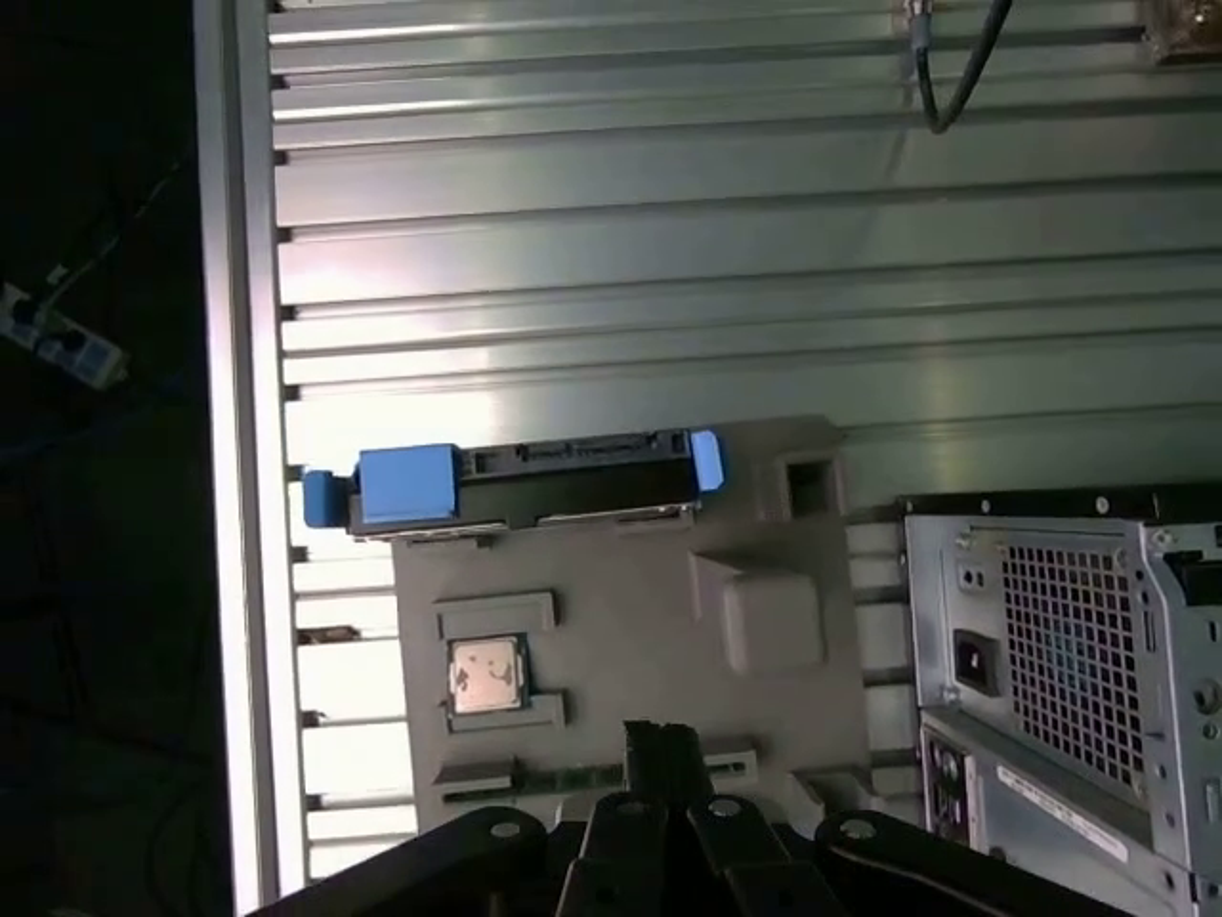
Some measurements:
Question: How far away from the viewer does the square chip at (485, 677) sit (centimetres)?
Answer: 34.8 centimetres.

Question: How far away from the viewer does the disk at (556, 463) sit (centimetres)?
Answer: 21.5 centimetres.

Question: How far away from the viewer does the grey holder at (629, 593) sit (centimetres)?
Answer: 36.0 centimetres.

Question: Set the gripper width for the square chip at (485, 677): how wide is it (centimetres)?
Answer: 3.6 centimetres.

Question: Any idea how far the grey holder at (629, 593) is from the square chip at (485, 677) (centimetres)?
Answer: 7.7 centimetres.

